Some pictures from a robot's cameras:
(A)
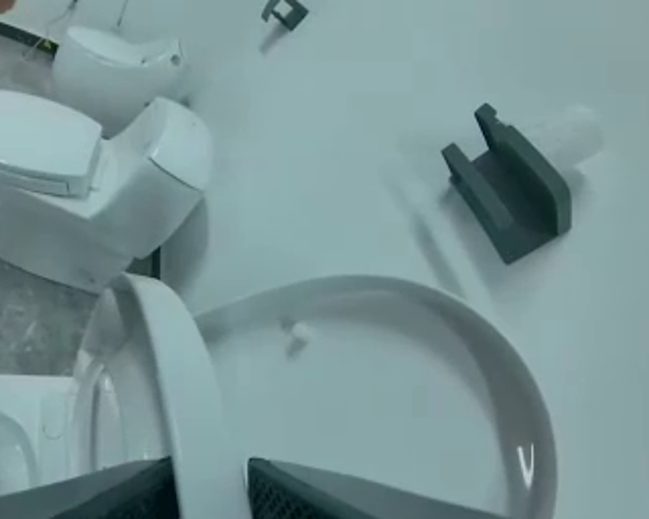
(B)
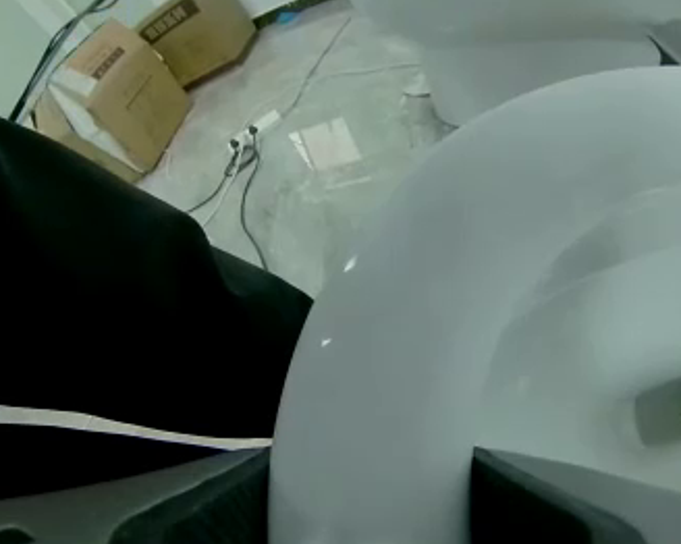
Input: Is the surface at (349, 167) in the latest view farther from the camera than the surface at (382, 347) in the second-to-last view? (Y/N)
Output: Y
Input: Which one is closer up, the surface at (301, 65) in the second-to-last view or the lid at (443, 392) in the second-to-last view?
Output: lid at (443, 392) in the second-to-last view
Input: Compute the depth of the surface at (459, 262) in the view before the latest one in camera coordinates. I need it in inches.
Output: 17.0
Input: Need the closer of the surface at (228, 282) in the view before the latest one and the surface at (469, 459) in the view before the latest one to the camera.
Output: surface at (469, 459) in the view before the latest one
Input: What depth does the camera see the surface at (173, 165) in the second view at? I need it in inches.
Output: 47.8
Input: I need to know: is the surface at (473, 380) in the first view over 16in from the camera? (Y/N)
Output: N
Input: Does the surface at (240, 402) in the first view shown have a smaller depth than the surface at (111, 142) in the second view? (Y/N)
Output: Y
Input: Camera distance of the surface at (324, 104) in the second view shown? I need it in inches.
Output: 38.5
